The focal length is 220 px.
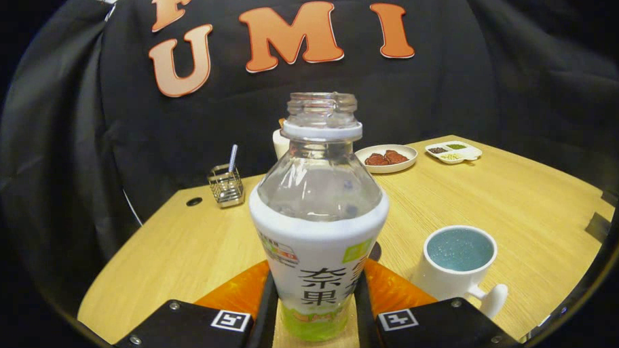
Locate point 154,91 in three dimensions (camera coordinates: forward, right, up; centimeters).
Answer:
(62.2, -58.0, 33.9)

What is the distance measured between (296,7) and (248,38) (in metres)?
0.212

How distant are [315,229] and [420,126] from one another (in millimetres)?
834

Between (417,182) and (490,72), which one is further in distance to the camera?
(490,72)

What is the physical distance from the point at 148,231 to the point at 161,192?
40.2cm

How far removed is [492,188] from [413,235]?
22.6 cm

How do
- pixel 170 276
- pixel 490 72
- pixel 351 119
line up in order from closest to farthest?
1. pixel 351 119
2. pixel 170 276
3. pixel 490 72

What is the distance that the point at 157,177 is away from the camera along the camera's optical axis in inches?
29.11

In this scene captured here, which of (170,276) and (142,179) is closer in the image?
(170,276)

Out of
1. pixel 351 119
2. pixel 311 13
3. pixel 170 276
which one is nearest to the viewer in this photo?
pixel 351 119

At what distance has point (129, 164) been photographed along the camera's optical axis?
700 mm

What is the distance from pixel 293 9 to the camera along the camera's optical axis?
1.827 feet

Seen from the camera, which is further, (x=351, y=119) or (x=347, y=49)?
(x=347, y=49)

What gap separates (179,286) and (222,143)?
57.2 centimetres

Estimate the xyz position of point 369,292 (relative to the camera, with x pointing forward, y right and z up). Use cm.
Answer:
(9.8, 3.0, -7.1)

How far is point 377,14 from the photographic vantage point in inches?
22.91

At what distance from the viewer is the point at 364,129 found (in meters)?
0.738

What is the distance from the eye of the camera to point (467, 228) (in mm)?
181

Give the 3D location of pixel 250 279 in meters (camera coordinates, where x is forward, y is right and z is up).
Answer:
(0.113, -0.034, -0.071)

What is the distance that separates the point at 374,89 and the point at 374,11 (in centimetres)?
36.9

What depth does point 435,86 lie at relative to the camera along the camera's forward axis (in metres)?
0.706

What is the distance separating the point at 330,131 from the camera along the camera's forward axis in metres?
0.077

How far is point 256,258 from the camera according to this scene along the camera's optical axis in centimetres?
31.1
